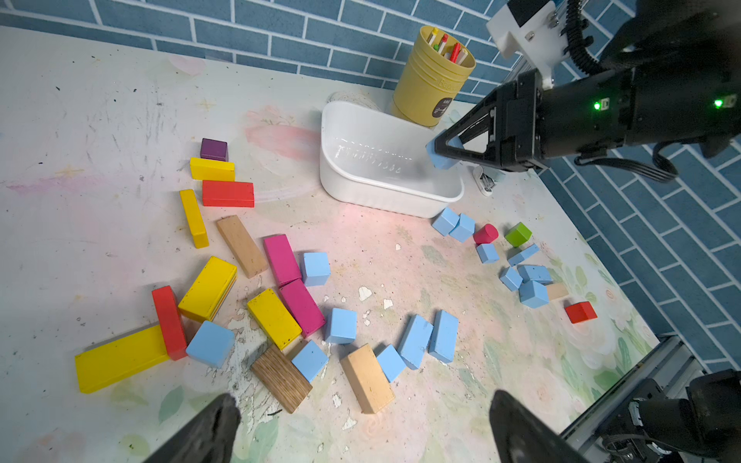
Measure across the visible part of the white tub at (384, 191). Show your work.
Actual size ≈ 16.6 cm
Edges: (381, 210), (400, 118)
Apparent size = √((400 − 381)² + (210 − 118)²) = 94 px
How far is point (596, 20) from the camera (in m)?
0.60
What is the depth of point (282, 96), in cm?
47.4
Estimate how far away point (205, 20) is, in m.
0.42
